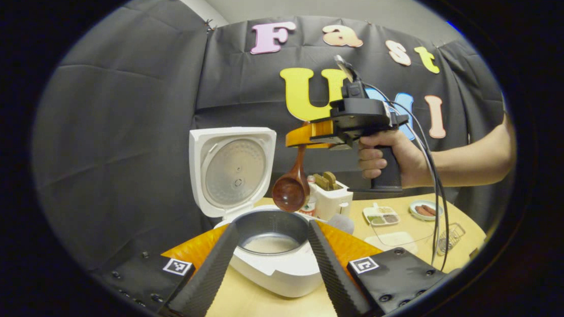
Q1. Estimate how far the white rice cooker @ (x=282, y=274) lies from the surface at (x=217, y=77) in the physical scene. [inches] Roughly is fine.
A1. around 41 inches

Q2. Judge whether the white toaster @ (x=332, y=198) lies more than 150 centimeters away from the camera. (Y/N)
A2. N

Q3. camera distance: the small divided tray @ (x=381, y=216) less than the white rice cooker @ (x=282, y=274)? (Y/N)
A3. N

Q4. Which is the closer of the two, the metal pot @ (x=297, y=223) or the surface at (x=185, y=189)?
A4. the metal pot @ (x=297, y=223)

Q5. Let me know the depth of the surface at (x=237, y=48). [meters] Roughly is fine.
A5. around 0.77 meters

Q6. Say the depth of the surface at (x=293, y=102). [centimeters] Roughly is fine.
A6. around 80 centimeters

